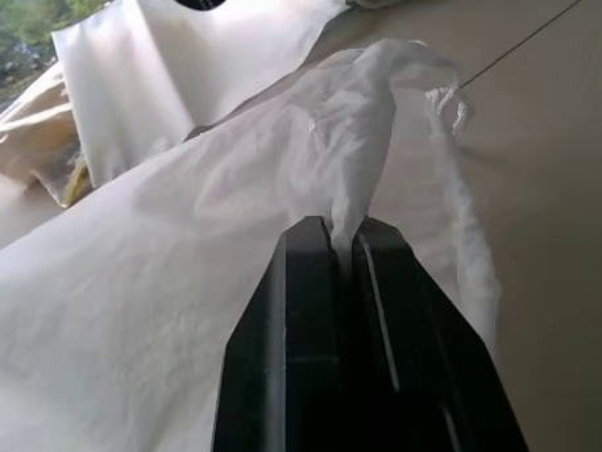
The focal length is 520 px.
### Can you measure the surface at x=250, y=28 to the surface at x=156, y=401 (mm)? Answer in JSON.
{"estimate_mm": 364}

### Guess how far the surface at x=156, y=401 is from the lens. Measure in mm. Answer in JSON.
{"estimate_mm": 121}

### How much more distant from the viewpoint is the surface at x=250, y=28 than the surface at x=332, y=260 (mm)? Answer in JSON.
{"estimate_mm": 344}

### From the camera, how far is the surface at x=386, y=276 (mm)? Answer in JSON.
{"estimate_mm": 72}

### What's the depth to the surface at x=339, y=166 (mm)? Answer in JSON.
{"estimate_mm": 96}

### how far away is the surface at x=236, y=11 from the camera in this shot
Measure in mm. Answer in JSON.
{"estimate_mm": 443}

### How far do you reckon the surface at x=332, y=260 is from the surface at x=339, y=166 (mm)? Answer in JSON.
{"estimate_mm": 24}

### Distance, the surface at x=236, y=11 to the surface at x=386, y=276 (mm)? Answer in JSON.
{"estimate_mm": 425}

